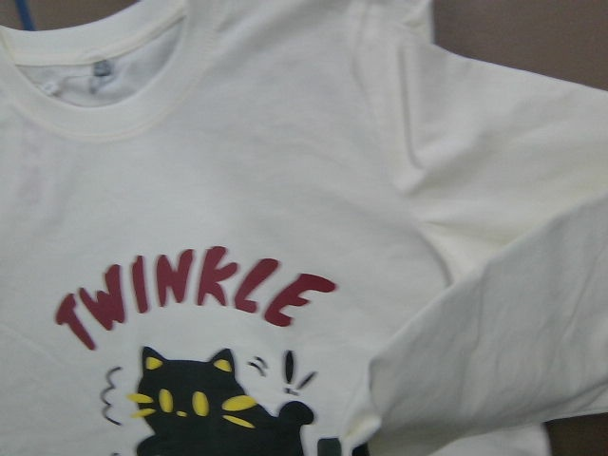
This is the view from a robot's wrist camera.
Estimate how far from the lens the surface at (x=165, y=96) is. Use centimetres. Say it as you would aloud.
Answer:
thirty-two centimetres
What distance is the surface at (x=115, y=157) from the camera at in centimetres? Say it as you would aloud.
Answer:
thirty-four centimetres
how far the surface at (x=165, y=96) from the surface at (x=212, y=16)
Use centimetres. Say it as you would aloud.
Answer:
seven centimetres
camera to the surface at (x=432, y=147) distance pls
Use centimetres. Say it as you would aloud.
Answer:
twenty-eight centimetres
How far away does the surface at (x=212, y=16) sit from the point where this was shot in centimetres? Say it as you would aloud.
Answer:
thirty-one centimetres
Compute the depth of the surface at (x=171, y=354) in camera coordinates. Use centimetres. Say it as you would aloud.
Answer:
thirty-five centimetres
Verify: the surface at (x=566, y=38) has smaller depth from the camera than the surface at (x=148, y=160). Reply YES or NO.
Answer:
YES
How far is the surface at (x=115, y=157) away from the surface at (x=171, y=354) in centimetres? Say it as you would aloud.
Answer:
sixteen centimetres
